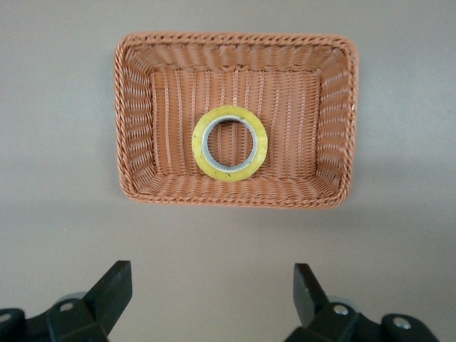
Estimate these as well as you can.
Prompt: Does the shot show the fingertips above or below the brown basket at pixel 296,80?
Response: below

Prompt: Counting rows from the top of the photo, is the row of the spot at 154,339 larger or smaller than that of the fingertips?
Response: larger

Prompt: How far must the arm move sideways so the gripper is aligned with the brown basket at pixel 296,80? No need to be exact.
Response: right: 12 cm

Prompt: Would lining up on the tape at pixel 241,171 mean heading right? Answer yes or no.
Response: yes

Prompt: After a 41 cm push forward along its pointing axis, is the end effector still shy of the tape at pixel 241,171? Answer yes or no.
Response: no

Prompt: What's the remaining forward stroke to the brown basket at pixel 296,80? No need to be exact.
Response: about 30 cm

